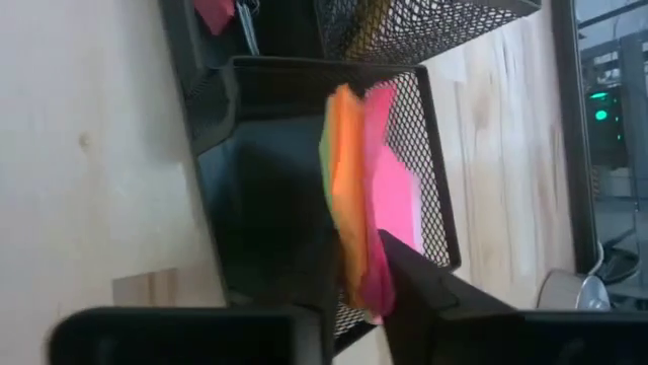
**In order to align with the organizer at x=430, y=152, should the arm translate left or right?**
To reach the organizer at x=430, y=152, the hand has to go right.

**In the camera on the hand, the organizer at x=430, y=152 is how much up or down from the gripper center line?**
In the tool frame, the up-or-down offset from the tool line to the organizer at x=430, y=152 is 14 mm up.

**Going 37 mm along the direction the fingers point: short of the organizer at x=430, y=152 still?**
yes

